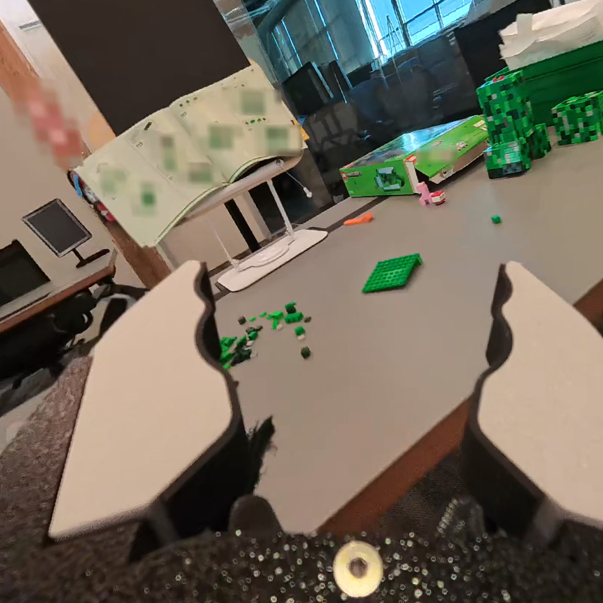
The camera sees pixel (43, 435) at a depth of 0.077 m.
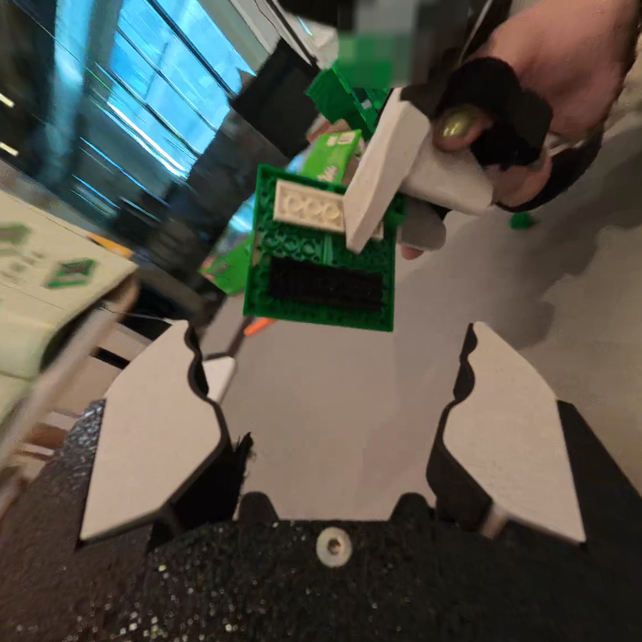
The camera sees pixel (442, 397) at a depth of 0.187 m.
